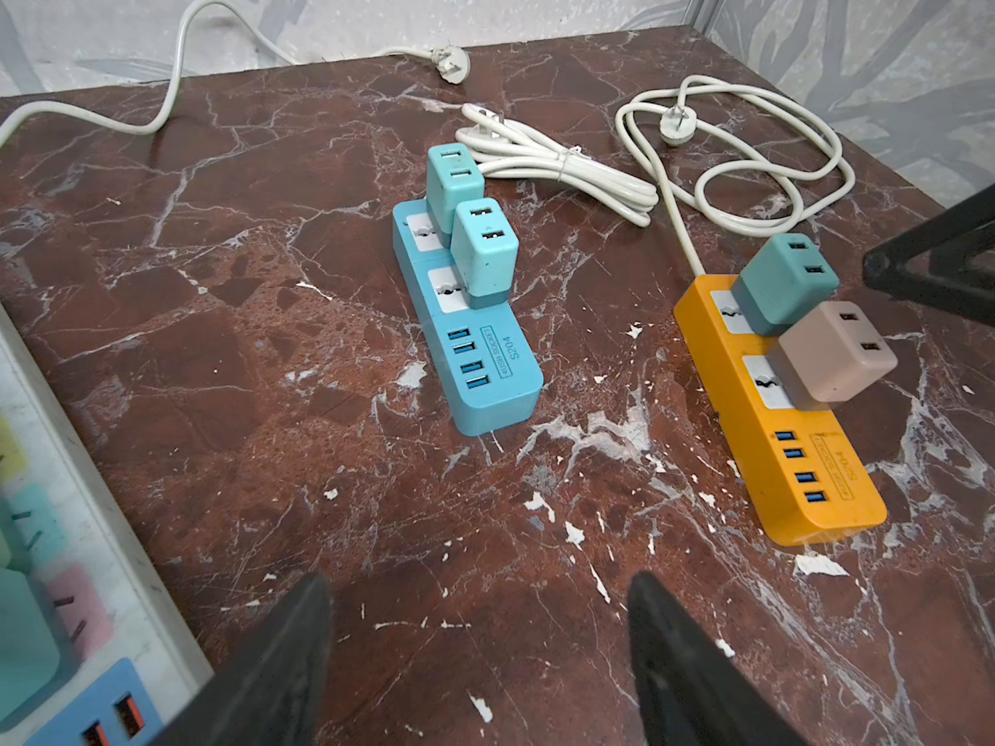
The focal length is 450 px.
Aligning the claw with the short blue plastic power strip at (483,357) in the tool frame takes 0.3 centimeters right and 3.4 centimeters down.
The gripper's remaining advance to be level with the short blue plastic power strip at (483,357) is 16.0 centimeters.
